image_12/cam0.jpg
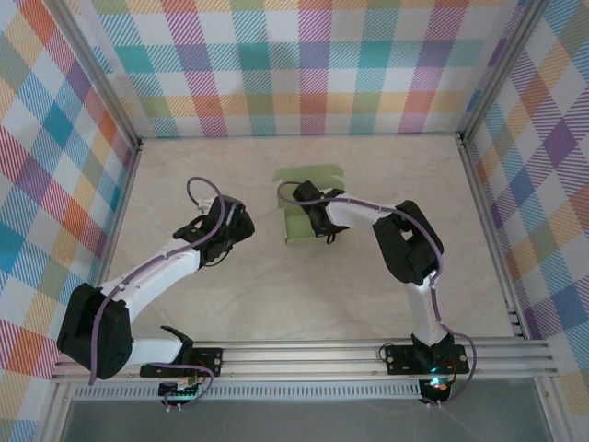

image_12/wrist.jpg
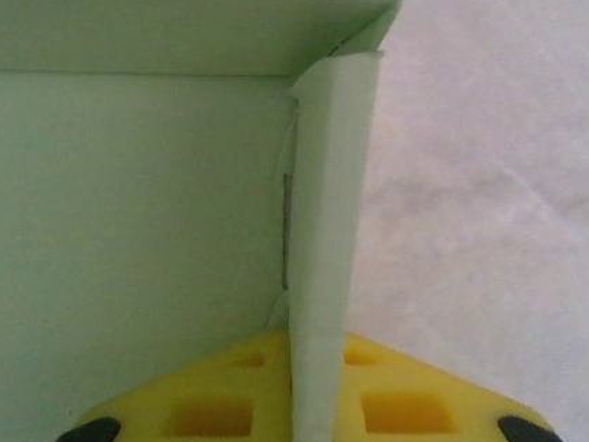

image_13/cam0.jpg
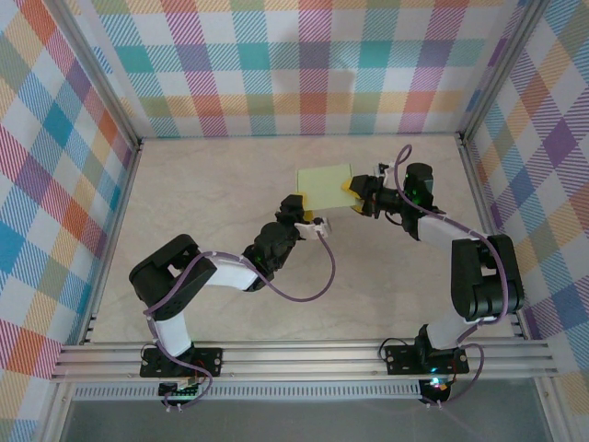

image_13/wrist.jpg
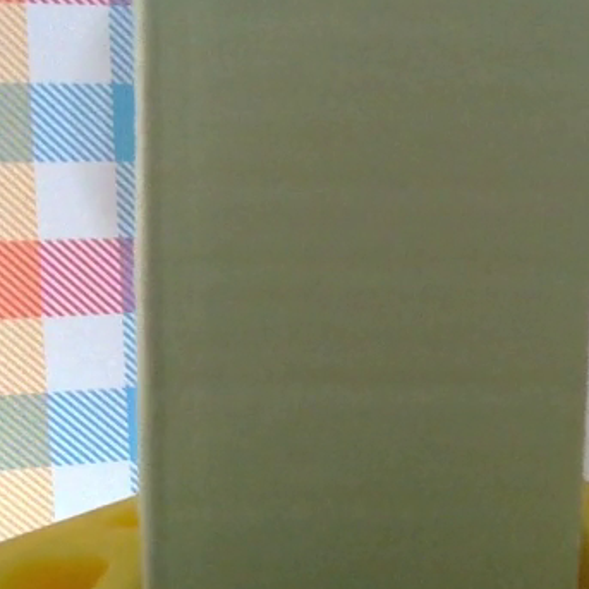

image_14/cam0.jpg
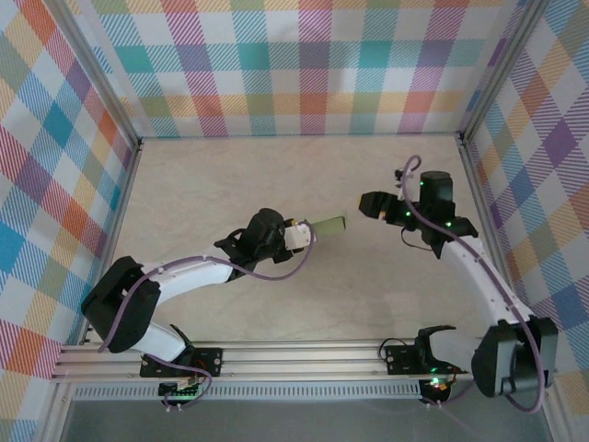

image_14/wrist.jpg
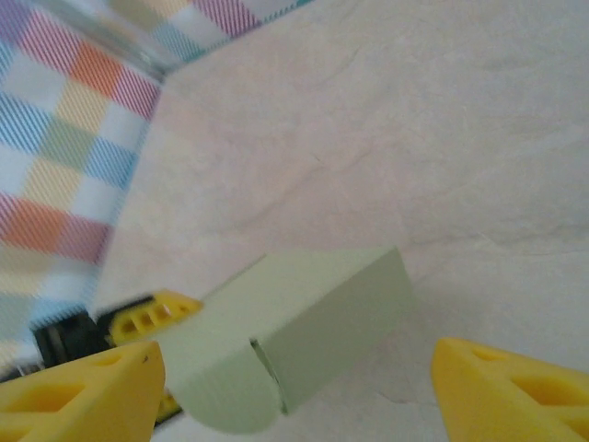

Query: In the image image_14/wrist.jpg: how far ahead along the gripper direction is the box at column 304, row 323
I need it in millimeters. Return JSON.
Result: {"estimate_mm": 66}
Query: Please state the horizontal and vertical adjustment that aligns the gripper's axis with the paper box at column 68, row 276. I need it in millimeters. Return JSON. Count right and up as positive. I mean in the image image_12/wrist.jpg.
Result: {"right_mm": -37, "up_mm": 19}
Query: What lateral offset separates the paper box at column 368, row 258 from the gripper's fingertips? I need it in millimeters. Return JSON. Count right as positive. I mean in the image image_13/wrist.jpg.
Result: {"right_mm": -1}
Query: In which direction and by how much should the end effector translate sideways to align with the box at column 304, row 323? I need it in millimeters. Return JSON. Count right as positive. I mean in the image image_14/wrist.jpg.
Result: {"right_mm": 5}
